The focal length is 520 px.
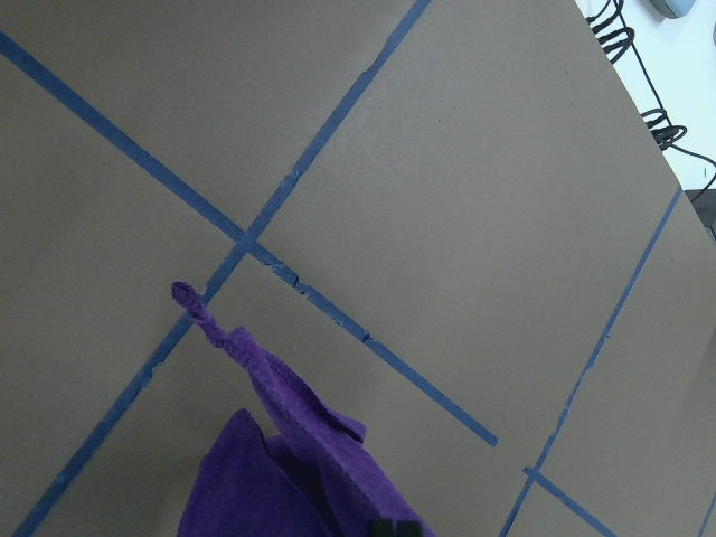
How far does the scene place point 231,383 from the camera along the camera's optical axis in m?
0.368

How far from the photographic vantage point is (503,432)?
0.518m

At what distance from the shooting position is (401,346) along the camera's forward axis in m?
0.444

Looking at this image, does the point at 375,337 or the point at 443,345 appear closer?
the point at 375,337

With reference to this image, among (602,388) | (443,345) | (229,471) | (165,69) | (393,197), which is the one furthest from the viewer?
(602,388)

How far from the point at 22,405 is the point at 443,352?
1.049 feet

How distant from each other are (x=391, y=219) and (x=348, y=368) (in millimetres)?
126

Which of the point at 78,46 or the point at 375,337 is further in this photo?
the point at 375,337

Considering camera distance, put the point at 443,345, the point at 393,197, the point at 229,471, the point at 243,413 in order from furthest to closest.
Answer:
the point at 443,345
the point at 393,197
the point at 243,413
the point at 229,471

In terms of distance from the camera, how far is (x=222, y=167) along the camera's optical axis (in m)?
0.353

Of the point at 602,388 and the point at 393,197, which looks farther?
the point at 602,388

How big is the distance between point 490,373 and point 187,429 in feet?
0.935

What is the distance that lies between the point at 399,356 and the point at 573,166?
0.279 metres

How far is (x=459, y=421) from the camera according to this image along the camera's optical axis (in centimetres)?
48.6

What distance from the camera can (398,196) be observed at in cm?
43.1

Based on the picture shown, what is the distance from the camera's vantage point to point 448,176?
45.6cm

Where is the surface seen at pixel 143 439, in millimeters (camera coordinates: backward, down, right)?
(-341, 110, -141)

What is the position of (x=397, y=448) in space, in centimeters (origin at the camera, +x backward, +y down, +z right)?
(-45.0, 15.3, 3.4)

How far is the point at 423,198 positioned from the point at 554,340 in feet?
0.744

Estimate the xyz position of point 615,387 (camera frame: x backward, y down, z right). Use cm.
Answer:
(-61.1, 13.6, 30.2)

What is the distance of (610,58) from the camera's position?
60.6cm

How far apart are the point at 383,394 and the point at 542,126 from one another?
0.302 m

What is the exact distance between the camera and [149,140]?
329mm
